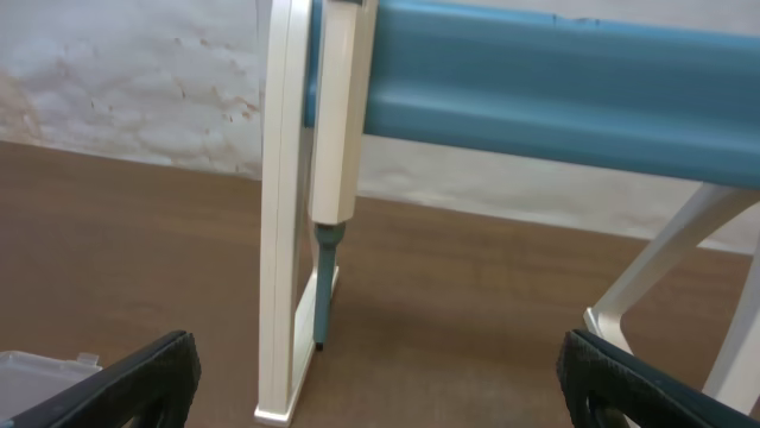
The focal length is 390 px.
- What is the lateral distance, with direction, from the gripper tips to the white leg at 716,203?
(A) 21.8 cm to the left (B) 21.8 cm to the right
- B
- What's the approach-axis offset to the white leg at 716,203 from the fingertips?
(A) 8.5 cm (B) 15.6 cm
- B
